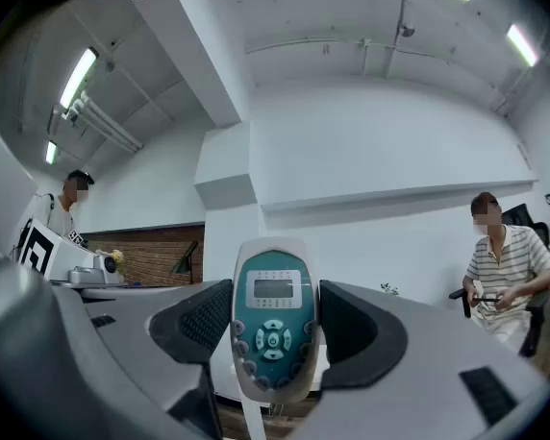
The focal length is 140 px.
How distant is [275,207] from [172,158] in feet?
4.626

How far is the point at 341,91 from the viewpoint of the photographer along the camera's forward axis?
1102mm

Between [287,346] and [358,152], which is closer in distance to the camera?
[287,346]

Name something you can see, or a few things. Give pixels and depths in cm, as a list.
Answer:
- remote control [271,324]: 7.6 cm

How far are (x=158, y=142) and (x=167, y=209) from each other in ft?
4.365

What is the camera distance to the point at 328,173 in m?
0.911

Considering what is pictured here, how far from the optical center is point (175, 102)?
57.28 inches

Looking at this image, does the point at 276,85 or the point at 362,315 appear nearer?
the point at 362,315

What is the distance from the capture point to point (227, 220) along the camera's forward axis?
0.958 meters

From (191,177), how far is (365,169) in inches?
57.34

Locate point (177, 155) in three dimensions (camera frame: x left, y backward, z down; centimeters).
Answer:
(112.6, -138.9, -73.4)

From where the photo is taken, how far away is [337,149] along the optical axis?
94.0 centimetres

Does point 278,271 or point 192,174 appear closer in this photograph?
point 278,271

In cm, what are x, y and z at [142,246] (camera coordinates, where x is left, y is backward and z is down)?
(156.4, -136.5, 33.5)

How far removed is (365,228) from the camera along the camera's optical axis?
36.22 inches

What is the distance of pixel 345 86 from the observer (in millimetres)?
1115

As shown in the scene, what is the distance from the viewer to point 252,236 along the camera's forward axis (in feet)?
2.913

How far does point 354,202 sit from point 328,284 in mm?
1062
